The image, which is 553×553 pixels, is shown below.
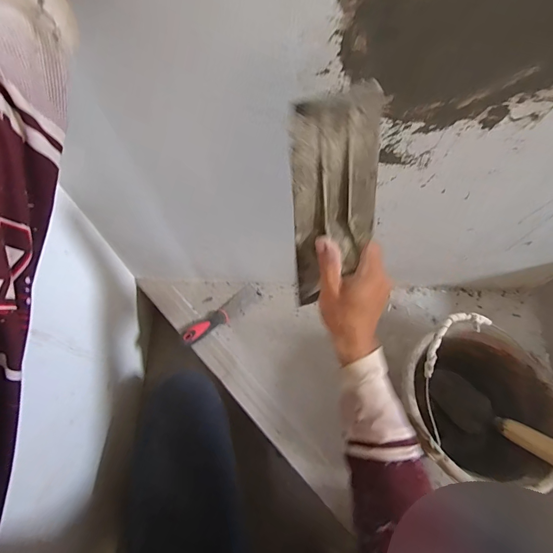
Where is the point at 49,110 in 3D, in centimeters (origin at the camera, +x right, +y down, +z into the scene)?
(-17.1, -12.5, 26.9)

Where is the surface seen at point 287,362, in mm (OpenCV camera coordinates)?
(22, 181, 750)

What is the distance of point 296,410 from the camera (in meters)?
0.719

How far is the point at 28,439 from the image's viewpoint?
48.7 cm

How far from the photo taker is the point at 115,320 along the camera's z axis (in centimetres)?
70.5

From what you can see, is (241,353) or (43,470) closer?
(43,470)

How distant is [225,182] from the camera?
687 millimetres

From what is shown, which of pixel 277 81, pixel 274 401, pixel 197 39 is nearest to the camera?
pixel 197 39

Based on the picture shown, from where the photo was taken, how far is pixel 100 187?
1.814 ft

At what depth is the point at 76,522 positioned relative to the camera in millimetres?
580

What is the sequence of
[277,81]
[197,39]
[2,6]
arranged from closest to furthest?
[2,6] < [197,39] < [277,81]

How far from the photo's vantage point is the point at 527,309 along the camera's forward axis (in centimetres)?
79.1

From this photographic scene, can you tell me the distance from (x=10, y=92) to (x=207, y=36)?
0.327m

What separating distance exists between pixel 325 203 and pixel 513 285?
631 mm

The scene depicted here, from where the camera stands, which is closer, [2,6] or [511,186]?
[2,6]

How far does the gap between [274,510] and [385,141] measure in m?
0.759

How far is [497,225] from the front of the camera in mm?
589

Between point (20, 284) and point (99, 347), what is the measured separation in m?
0.428

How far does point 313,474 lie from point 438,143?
589mm

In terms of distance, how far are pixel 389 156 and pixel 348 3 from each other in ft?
0.634

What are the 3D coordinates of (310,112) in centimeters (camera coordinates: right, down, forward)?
(2.9, -14.0, 30.6)

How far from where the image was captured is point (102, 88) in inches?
17.17

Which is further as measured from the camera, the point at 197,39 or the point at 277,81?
the point at 277,81
